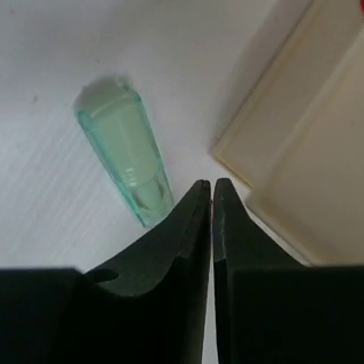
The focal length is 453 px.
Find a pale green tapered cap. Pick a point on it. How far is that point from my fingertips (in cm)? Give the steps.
Where the fingertips would meet: at (213, 189), depth ≈ 14.9 cm
Pale green tapered cap: at (124, 151), depth ≈ 19.8 cm
Ahead = object depth − fingertip depth = 19.8 − 14.9 = 4.9 cm
Right of the fingertips ≈ -4.1 cm
Down from the fingertips ≈ -1.0 cm
Total distance = √(ahead² + right² + down²) = √(4.9² + (-4.1)² + (-1.0)²) = 6.5 cm
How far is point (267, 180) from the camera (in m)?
0.149
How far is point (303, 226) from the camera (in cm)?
13.5
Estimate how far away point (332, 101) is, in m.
0.145
